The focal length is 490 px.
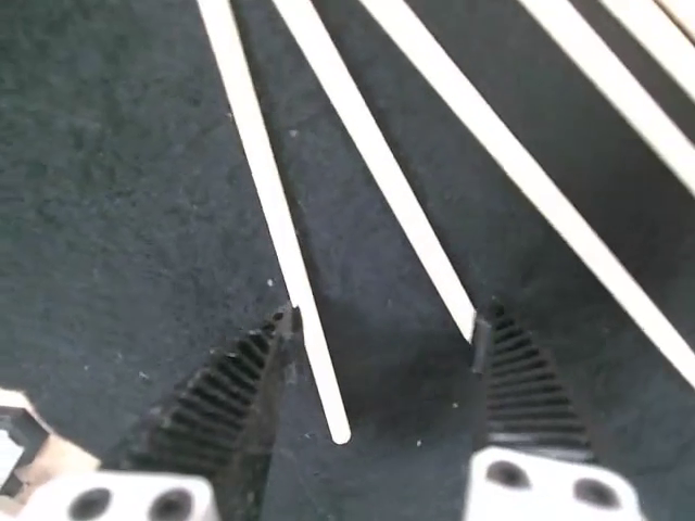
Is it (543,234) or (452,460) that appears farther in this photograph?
(452,460)

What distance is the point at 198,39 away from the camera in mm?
103

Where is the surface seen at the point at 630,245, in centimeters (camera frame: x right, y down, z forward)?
(7.3, -0.2, 12.5)

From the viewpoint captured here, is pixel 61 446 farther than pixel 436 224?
Yes

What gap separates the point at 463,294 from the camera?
0.132 metres

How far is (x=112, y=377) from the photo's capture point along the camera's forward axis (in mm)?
144

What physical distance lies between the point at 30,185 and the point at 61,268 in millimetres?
23

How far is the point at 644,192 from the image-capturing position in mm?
118

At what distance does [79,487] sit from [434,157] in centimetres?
9.3

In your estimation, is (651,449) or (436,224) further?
(651,449)

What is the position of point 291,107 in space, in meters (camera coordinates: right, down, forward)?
(-0.011, -0.032, 0.109)

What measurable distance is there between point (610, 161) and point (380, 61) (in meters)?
0.059

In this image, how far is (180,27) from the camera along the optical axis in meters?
0.102

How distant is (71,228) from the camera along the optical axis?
0.122 metres

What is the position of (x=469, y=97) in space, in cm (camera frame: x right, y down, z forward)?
(2.8, -3.4, 10.9)

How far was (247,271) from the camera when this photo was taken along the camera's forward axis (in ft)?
0.419

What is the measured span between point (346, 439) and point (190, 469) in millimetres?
81

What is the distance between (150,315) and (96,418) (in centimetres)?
4.5

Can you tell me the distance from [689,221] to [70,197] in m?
0.151

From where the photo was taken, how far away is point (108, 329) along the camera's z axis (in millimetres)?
137

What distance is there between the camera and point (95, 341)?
138mm
